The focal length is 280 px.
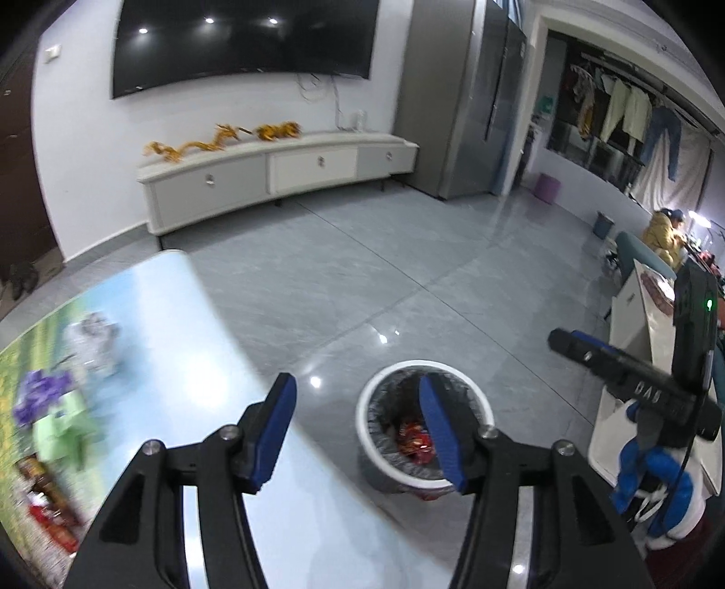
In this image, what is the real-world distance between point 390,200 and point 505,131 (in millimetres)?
1438

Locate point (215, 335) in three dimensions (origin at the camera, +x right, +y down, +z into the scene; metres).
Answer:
(-0.153, 0.032, 0.268)

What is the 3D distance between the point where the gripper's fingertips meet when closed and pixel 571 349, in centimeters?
16.0

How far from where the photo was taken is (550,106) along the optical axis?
2299 mm

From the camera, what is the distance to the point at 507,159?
2171 mm

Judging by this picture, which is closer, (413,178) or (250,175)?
(250,175)

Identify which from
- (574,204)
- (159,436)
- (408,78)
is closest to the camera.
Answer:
(159,436)

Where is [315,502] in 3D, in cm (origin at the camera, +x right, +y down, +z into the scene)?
(-3.3, 14.7, 16.9)

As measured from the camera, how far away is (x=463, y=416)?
3.32 inches

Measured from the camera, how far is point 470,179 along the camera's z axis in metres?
2.01

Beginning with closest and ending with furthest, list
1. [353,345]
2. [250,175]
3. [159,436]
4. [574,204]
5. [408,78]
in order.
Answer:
[159,436] → [353,345] → [250,175] → [408,78] → [574,204]

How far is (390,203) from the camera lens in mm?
1775

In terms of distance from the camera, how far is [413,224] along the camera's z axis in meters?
1.58

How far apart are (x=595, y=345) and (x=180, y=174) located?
1.38m

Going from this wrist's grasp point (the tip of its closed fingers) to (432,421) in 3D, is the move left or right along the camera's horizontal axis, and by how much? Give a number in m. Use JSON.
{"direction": "right", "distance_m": 0.028}

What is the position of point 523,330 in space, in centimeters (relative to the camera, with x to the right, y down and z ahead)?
(69.2, 10.4, 102.4)

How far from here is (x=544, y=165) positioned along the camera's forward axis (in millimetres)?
2856

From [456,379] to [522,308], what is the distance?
86.4cm

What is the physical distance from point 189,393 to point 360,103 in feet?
6.79

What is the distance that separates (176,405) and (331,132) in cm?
188.5

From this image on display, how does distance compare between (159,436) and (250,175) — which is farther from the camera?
(250,175)

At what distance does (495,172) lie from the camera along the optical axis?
7.353 feet

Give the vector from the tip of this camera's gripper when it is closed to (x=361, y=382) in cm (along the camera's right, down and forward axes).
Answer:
(0.9, 18.6, 64.6)

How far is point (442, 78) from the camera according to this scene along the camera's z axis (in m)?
1.42

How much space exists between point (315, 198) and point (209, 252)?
806 mm

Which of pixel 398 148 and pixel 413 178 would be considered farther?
pixel 413 178

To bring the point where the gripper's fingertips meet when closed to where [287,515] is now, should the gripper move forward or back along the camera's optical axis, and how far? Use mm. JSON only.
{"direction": "forward", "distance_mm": 27}
